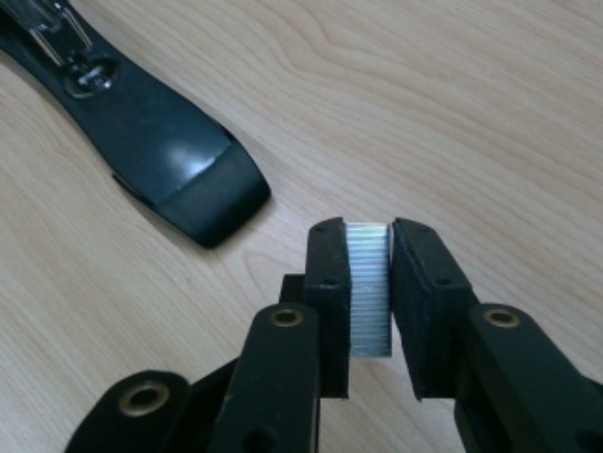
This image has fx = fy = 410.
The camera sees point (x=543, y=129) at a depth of 7.3 inches.
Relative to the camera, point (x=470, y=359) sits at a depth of 2.7 inches.
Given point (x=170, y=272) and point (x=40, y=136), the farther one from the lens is point (x=40, y=136).
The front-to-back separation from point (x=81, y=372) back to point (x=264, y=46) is 2.5 inches.
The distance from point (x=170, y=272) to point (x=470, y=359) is 5.4 inches.
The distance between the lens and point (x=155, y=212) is 6.8 inches.
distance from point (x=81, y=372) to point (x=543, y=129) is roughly 8.9 inches
